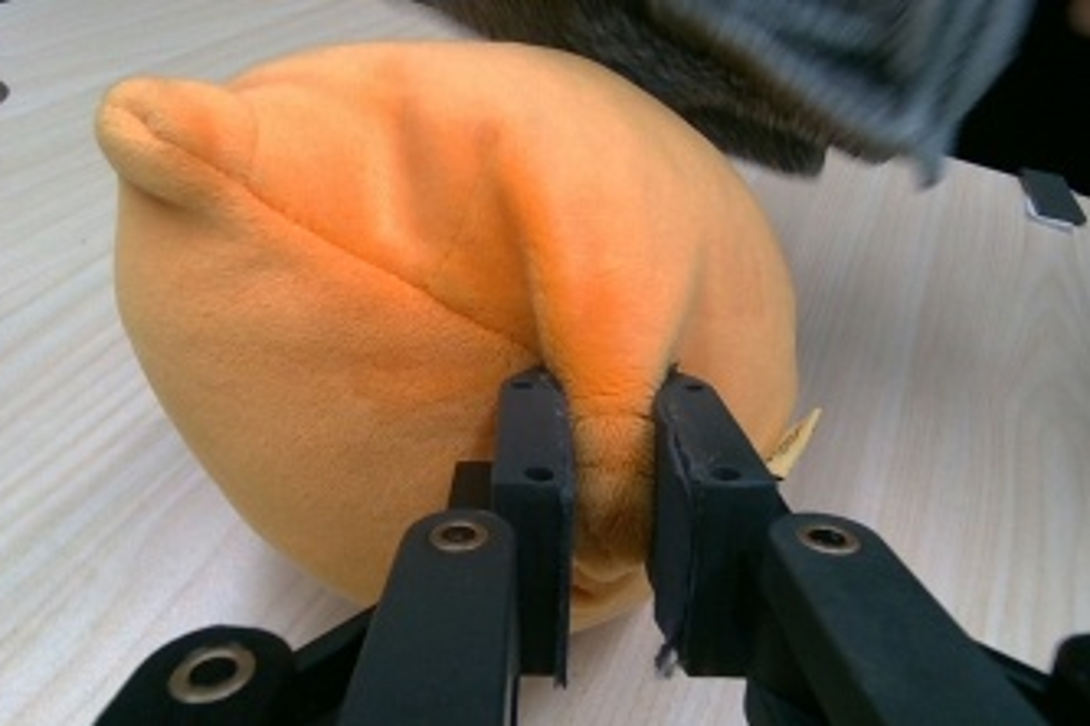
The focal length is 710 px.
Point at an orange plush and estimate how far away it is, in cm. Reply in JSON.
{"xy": [430, 217], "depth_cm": 9.7}
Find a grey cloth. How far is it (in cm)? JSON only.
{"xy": [797, 76], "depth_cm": 15.9}
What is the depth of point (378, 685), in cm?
5.2
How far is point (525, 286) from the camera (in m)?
0.098
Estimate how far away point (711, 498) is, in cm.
7.5
